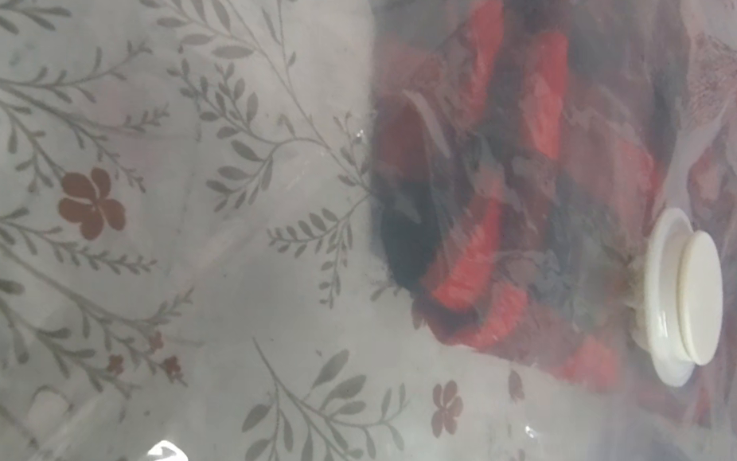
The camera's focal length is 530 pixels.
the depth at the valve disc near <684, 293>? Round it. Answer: 19 cm
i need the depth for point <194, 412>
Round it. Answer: 11 cm
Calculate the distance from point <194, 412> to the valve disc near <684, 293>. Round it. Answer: 15 cm
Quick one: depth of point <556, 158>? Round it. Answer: 22 cm
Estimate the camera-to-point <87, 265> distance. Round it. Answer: 10 cm
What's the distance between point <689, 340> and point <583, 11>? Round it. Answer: 12 cm
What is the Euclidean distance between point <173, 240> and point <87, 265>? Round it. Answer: 2 cm
